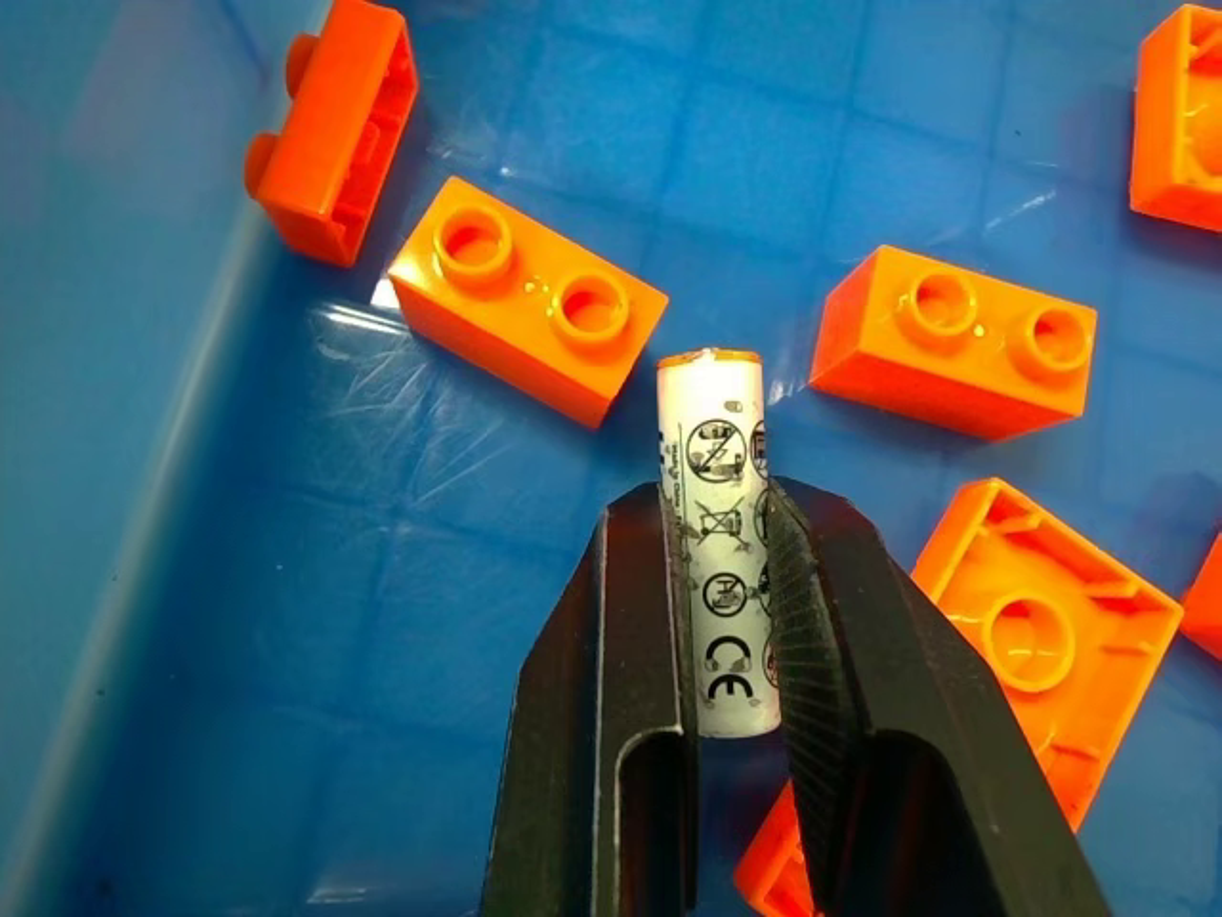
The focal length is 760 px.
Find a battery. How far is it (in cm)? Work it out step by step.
Location: (720, 554)
Edge pixels: (708, 350), (728, 739)
Size in pixels = sqrt((728 - 708)^2 + (739 - 350)^2) = 390 px
Real size ≈ 4.9 cm
Distance = focal length * real size / size in pixels = 760 * 4.9 / 390 = 9.5 cm
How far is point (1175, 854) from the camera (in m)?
0.109
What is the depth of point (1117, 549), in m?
0.118
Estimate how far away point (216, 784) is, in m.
0.095
